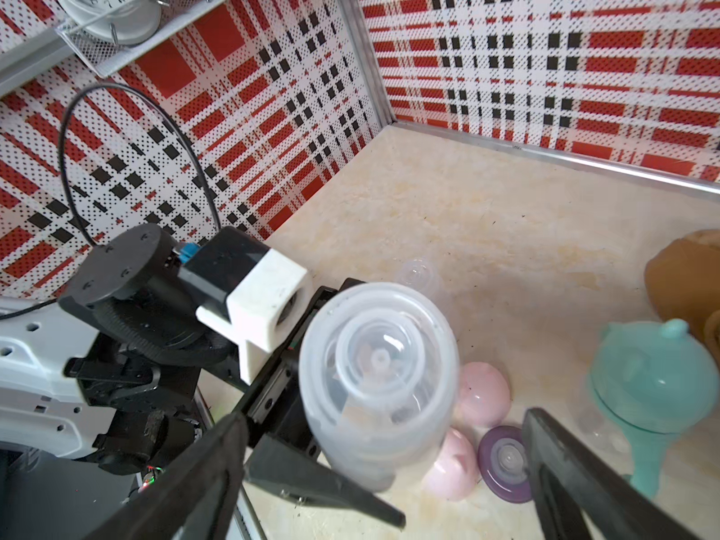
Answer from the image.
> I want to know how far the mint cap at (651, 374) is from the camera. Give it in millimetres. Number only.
186
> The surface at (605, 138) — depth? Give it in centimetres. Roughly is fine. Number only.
51
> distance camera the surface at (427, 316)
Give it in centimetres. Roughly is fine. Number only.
10
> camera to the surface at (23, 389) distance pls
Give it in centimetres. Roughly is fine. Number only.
25
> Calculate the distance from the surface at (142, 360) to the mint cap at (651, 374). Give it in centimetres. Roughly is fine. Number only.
36
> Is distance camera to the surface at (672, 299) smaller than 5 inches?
no
